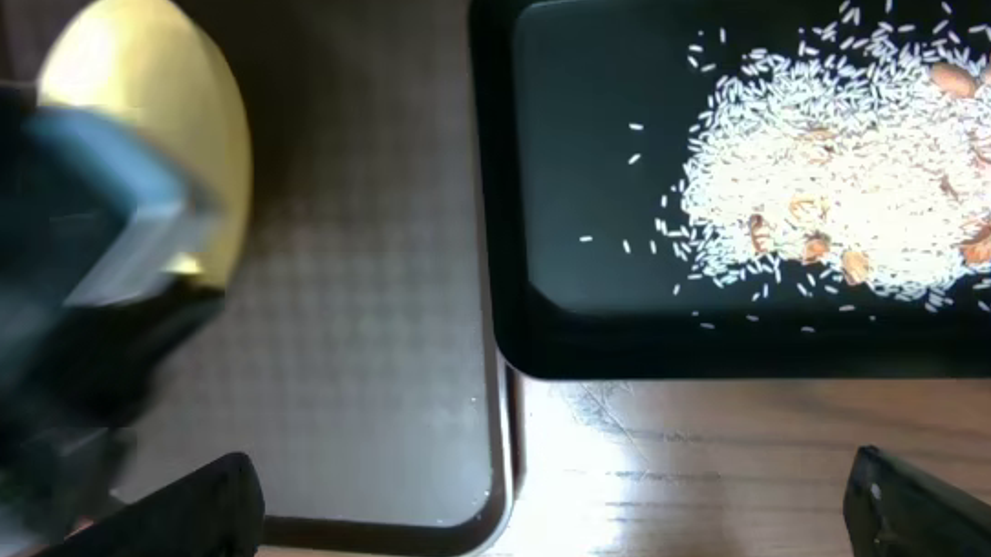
Tool tip up/down in camera frame to the yellow plate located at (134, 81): up
lateral and vertical TCP move to the black tray located at (586, 26): 0.8 inches right and 2.6 inches up
fingertips to the yellow plate along approach axis: 7.5 inches
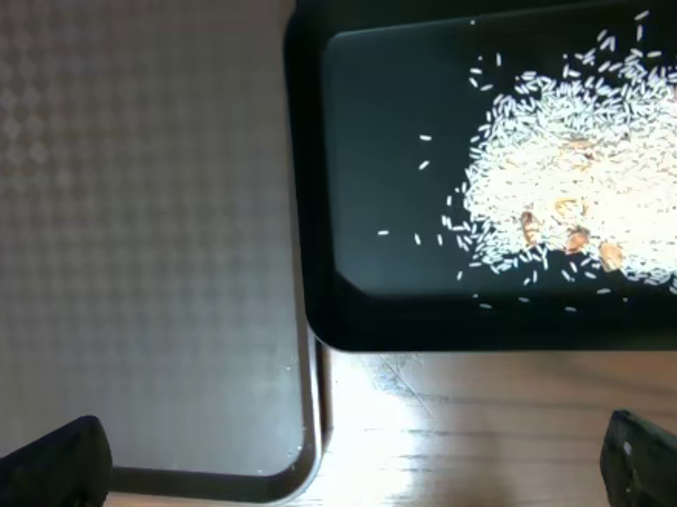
Tool tip up/down in camera frame to the black tray located at (378, 54): up
fingertips to the black tray located at (378, 54) along approach axis: 9.2 inches
